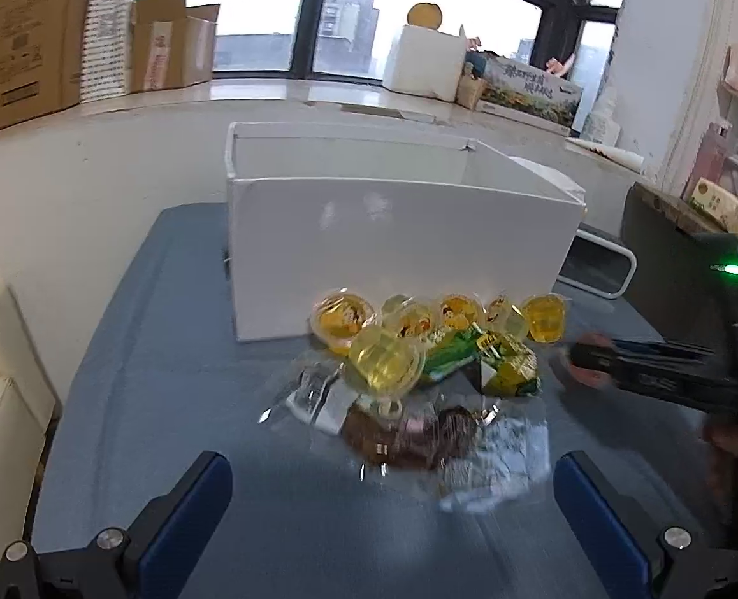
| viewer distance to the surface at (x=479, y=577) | 0.154 meters |
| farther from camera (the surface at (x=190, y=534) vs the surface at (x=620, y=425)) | The surface at (x=620, y=425) |
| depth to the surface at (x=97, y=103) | 0.534 meters |
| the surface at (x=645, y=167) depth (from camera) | 0.702 meters |
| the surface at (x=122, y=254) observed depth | 0.546 meters |
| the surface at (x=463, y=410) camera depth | 0.241 meters |
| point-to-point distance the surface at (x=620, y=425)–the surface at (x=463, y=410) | 0.140 meters |
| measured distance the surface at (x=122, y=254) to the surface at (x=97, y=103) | 0.316 meters |
